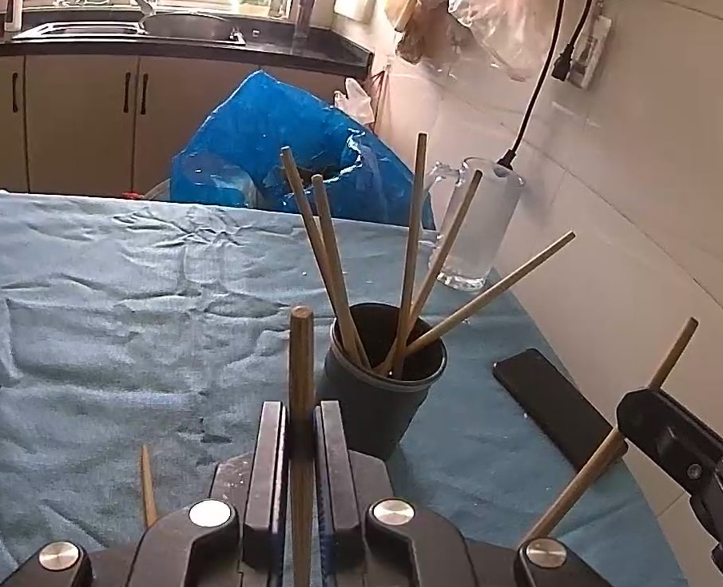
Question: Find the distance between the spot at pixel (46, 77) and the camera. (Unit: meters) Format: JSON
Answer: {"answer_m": 1.144}

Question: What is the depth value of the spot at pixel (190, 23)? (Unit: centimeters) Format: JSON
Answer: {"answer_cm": 134.7}

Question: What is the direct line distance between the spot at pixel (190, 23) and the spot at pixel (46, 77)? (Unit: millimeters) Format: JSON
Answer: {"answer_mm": 495}

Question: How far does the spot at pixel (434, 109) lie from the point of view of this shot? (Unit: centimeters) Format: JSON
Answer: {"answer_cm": 107.7}

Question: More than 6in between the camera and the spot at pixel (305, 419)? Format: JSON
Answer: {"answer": false}

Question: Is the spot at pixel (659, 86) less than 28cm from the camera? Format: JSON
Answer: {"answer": false}

